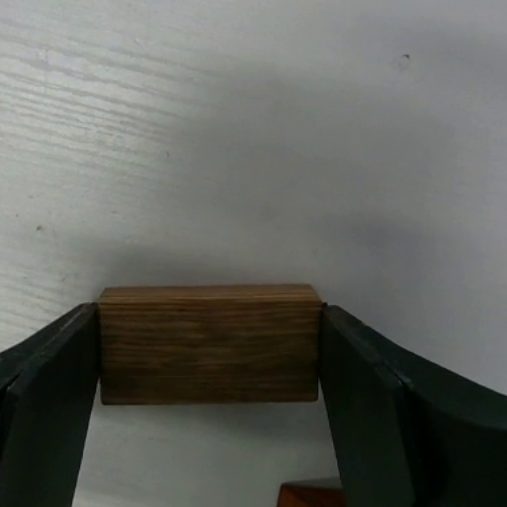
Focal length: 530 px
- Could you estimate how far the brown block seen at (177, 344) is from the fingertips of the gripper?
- Approx. 0.6in
